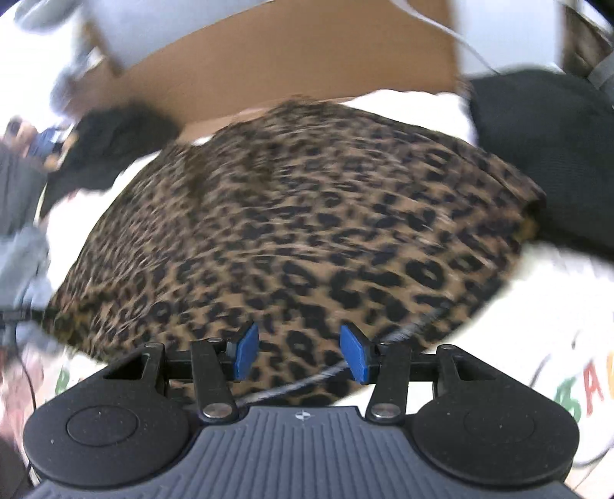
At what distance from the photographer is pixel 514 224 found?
7.14 inches

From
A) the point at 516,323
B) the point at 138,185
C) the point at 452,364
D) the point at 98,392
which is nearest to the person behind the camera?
the point at 98,392

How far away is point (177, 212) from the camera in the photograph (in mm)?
308

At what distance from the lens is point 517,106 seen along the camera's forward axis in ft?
0.603

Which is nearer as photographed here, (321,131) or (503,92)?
(503,92)

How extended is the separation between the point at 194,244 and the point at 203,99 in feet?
1.466

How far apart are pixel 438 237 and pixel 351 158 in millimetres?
138

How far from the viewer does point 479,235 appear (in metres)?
0.195

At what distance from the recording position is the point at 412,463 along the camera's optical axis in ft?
0.135

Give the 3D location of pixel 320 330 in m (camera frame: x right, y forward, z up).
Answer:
(0.009, 0.193, -0.045)

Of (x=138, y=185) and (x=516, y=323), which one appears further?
(x=138, y=185)

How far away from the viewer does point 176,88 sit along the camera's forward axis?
521 millimetres

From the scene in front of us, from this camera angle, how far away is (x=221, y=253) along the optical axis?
0.836 feet

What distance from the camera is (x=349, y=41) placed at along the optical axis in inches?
13.74

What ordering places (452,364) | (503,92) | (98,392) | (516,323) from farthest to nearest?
(503,92) → (516,323) → (452,364) → (98,392)

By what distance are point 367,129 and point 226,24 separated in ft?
1.157

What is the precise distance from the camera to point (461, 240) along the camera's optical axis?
0.650 feet

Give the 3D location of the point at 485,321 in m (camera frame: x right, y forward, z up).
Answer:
(0.126, 0.173, -0.040)

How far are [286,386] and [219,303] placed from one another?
0.280ft

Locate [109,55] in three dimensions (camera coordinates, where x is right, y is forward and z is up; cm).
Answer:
(-51.5, 46.5, 54.5)

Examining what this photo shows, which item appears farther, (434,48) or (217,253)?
(434,48)

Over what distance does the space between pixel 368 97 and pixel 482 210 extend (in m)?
0.258

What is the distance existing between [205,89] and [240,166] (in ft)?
1.107
